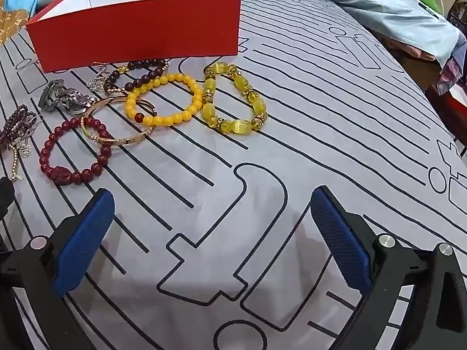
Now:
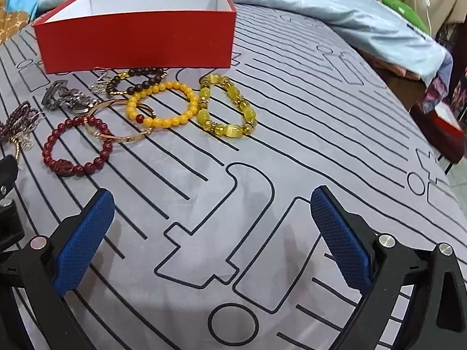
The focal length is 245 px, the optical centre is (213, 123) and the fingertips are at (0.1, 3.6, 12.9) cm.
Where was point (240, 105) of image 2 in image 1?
[248, 96]
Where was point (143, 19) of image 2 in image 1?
[143, 7]
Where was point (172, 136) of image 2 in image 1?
[174, 135]
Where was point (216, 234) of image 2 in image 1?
[224, 244]
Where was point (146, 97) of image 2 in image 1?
[147, 92]
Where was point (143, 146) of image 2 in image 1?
[143, 147]
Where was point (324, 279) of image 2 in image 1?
[338, 292]
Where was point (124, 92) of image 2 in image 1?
[122, 88]
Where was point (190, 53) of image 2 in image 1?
[193, 41]
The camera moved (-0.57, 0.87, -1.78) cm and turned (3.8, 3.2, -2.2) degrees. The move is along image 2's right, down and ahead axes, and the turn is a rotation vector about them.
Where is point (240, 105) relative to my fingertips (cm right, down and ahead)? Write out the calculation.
Same point in image 1: (248, 96)
Lens distortion: small
With the camera's turn undone = (248, 96) rotated by (-3.8, -3.2, 2.2) degrees = (235, 114)
Parallax in y = 114 - 105 = 9 px, too small to triangulate
Estimated depth ≈ 21.6 cm
Right of the camera = (x - centre x) * depth / focal length = (240 - 213) * 21.6 / 245 = 2.4 cm
Down from the camera = (y - centre y) * depth / focal length = (105 - 123) * 21.6 / 245 = -1.6 cm
From the fingertips = (right, down, depth) - fingertips = (2.4, -1.6, 21.6) - (0.1, 3.6, 12.9) = (2.3, -5.2, 8.7) cm
Is that point where the fingertips would close? no
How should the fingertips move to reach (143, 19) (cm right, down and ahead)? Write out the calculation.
Same point in image 1: (143, 7)
Lens distortion: too large to triangulate
Estimated depth ≈ 21.7 cm
Right of the camera ≈ -6.8 cm
Down from the camera ≈ -10.2 cm
From the fingertips = (right, down, depth) - fingertips = (-6.8, -10.2, 21.7) - (0.1, 3.6, 12.9) = (-6.9, -13.8, 8.8) cm
Is that point where the fingertips would close? no
